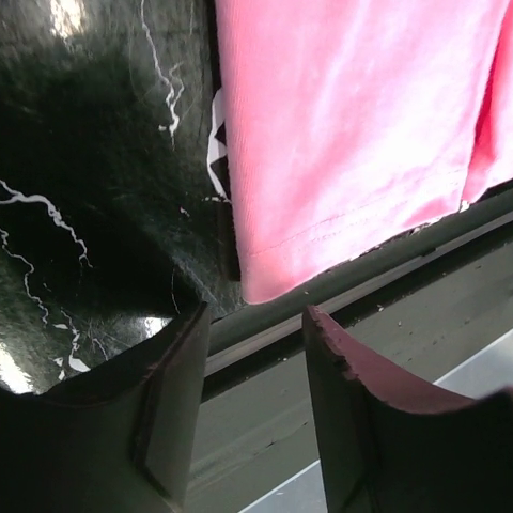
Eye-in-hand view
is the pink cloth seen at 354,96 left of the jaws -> Nope.
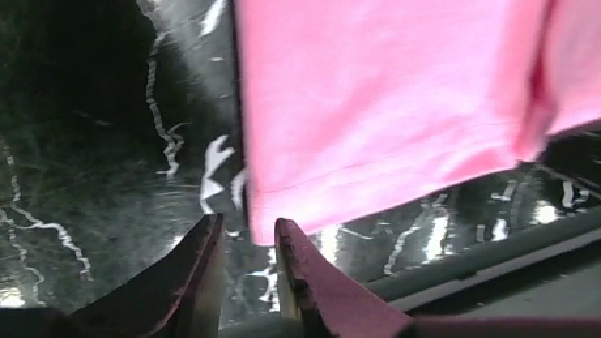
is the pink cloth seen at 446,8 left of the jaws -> Nope.
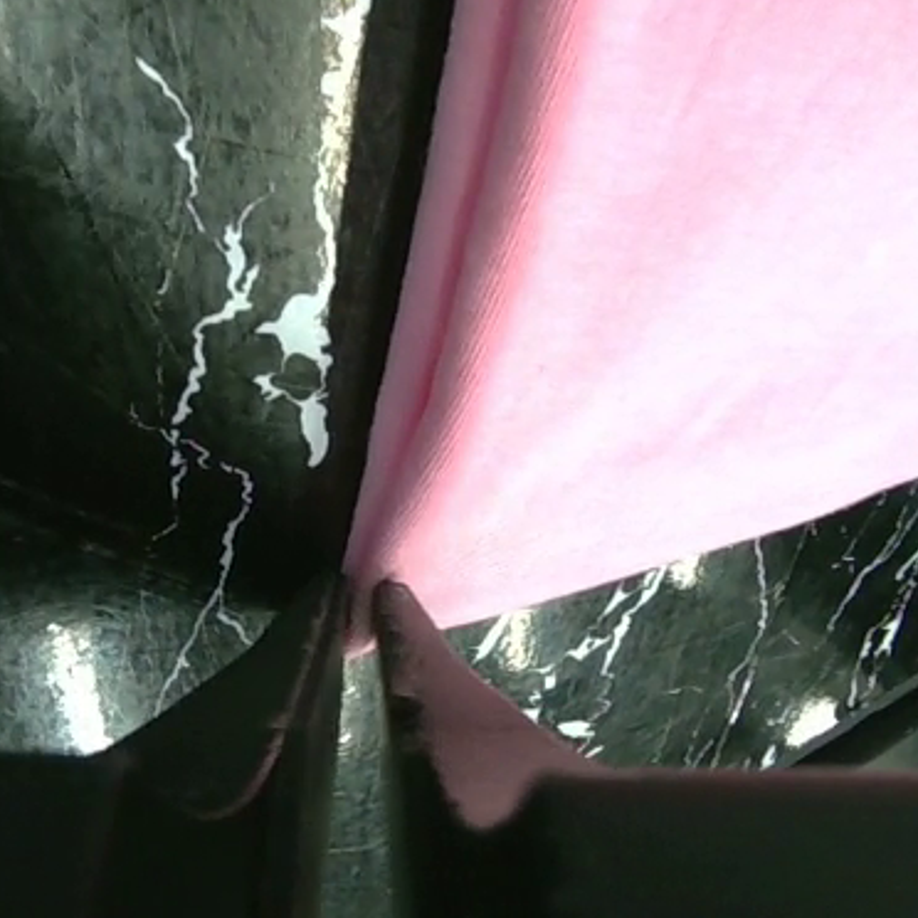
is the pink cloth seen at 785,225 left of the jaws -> Nope.
